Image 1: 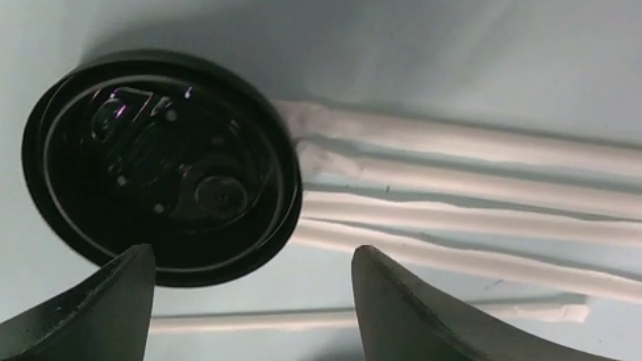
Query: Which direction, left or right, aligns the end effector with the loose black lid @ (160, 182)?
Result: Left
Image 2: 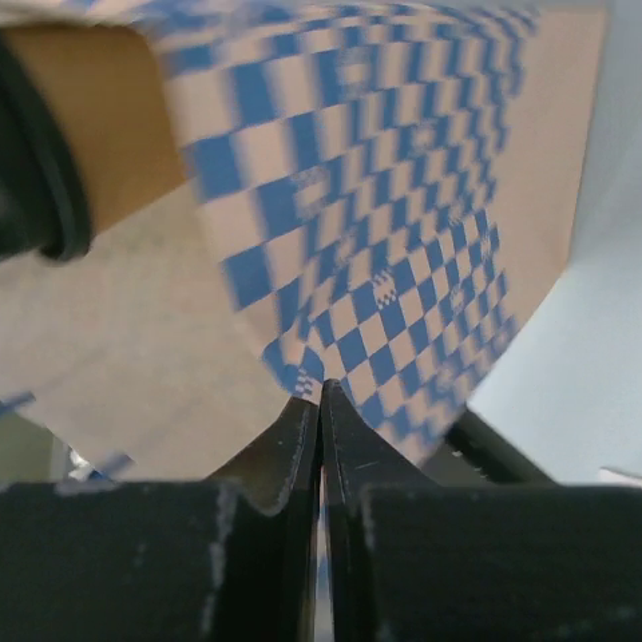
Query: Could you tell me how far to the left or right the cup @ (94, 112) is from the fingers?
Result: Left 7.3 centimeters
